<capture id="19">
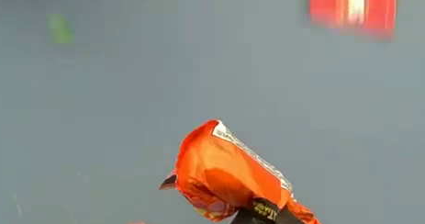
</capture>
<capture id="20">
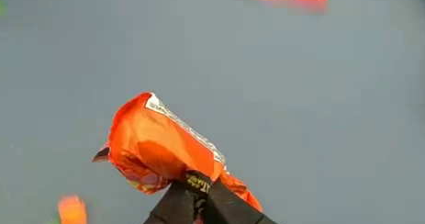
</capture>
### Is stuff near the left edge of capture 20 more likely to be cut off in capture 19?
no

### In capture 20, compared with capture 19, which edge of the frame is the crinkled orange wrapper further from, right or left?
right

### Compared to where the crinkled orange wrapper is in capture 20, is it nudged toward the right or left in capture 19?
right

